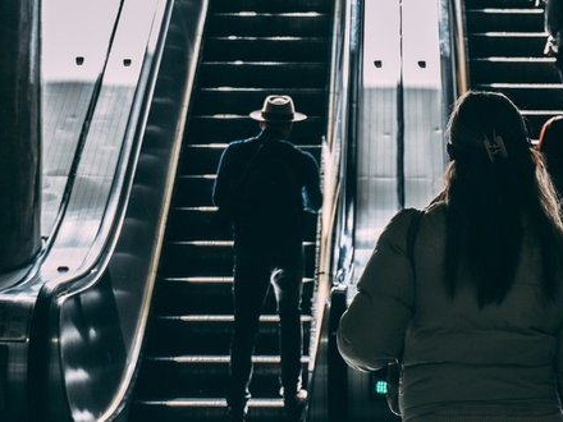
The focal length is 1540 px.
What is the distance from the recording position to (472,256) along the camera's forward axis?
10.3 ft

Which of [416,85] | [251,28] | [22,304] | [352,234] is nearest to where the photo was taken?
[22,304]

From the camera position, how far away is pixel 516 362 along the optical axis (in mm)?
3100

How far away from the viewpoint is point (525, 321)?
3126mm

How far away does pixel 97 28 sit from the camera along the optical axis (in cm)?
1066

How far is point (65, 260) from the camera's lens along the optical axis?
24.8 feet

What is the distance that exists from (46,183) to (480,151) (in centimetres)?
575

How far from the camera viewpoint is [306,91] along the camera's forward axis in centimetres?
1115

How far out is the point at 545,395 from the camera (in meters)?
3.12

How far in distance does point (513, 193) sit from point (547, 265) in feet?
0.56

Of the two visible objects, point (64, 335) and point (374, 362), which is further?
point (64, 335)

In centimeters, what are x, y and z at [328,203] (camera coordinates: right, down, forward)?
(28, -4, 926)

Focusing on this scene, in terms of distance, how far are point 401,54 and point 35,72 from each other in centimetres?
386

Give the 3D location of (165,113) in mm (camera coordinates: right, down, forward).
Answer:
(-774, -656, 10370)

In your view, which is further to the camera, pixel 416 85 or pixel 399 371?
pixel 416 85

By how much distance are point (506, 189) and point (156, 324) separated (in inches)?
228

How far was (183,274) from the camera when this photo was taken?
9.45 metres

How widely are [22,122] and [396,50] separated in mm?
4031

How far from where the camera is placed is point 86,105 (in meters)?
9.61

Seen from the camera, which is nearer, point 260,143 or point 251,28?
point 260,143

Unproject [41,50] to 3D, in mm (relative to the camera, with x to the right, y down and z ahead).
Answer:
(-1178, -790, 7651)

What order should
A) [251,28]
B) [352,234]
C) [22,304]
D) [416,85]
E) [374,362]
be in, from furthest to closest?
[251,28] → [416,85] → [352,234] → [22,304] → [374,362]

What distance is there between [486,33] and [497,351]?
8995 millimetres
